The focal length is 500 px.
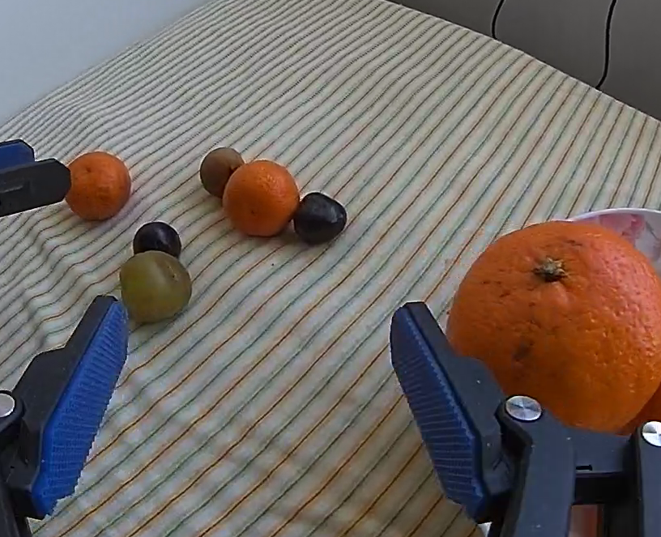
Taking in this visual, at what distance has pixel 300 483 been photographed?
180 mm

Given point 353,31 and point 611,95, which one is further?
point 611,95

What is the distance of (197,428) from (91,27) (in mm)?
332

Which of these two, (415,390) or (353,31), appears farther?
(353,31)

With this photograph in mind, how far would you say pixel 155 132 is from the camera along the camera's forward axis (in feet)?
0.986

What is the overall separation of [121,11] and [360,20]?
203 mm

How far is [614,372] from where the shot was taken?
0.116 meters

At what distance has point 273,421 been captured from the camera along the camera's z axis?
19.5cm

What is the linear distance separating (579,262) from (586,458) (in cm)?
6.7

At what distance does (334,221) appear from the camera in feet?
0.777

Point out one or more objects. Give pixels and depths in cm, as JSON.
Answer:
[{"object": "large orange", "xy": [565, 326], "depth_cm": 12.0}, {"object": "greenish fruit", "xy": [155, 287], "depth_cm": 20.7}]

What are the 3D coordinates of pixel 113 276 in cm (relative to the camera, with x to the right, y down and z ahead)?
(-10.9, 0.7, 23.8)

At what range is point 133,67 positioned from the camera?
349 millimetres

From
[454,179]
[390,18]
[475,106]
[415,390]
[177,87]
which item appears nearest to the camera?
[415,390]

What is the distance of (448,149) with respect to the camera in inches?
10.81

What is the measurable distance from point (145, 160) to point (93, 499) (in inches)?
7.84

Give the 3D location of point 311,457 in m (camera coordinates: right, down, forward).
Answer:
(-0.005, 0.074, 0.186)

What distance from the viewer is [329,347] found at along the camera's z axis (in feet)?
0.695
